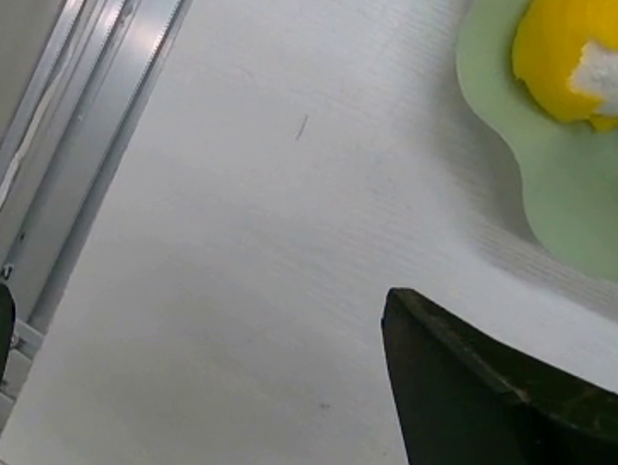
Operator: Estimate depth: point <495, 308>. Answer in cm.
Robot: roughly 33.3 cm
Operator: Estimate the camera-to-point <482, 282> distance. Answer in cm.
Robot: roughly 33.3 cm
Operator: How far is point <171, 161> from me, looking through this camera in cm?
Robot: roughly 34.7 cm
